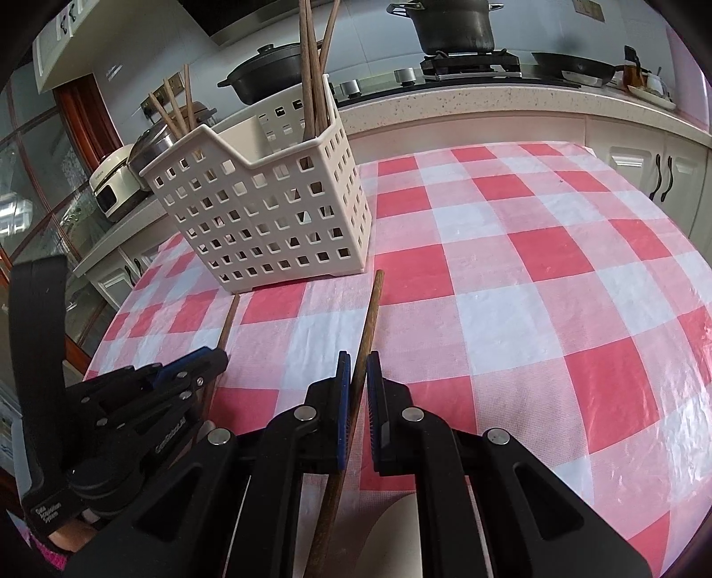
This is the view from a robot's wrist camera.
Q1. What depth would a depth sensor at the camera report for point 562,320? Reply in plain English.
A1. Along the camera's viewing axis, point 562,320 is 0.131 m out.

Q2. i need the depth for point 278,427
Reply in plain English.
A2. In camera coordinates, point 278,427 has a depth of 0.069 m.

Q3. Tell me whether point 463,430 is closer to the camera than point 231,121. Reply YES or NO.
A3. YES

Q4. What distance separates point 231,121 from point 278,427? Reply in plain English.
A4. Point 231,121 and point 278,427 sit about 0.247 m from each other.

